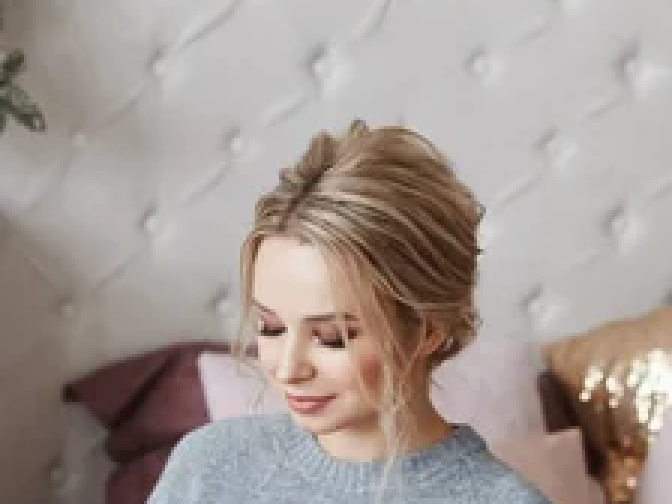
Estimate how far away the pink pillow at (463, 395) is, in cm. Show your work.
Edge pixels: (206, 408), (540, 389)
True span ≈ 36.8 cm
Span in the image = √((540 - 206)² + (408 - 389)²) = 335 px
Focal length ≈ 2320 px
Distance from the camera = focal length · true span / span in the image = 2320 · 36.8 / 335 = 254.9 cm
